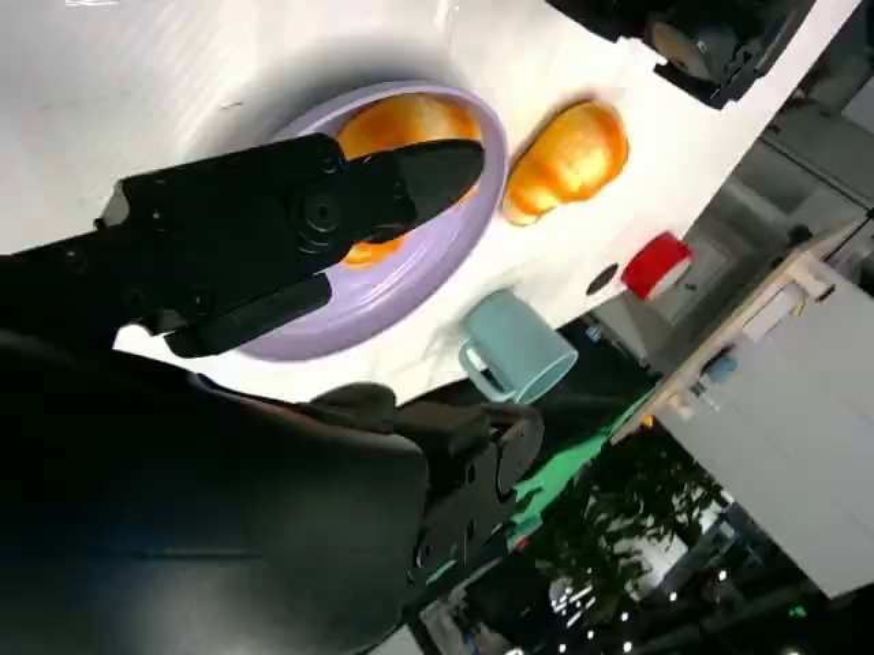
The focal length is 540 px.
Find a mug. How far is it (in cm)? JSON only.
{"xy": [526, 355], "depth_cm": 51.3}
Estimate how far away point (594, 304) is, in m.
0.789
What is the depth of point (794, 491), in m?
2.086
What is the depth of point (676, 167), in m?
0.587
